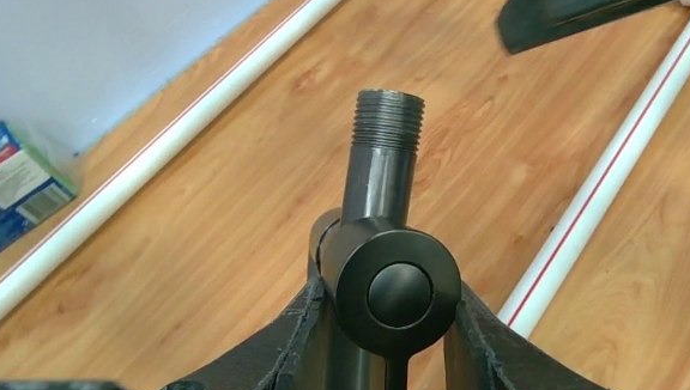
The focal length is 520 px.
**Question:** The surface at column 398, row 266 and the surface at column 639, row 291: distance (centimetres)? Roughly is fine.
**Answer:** 30 cm

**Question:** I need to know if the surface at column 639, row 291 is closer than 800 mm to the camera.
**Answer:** Yes

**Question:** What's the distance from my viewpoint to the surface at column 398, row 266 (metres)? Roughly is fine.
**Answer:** 0.11 m

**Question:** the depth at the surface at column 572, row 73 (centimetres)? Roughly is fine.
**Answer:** 48 cm

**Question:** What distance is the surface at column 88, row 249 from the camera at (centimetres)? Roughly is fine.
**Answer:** 50 cm

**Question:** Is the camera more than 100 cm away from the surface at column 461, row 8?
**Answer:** No

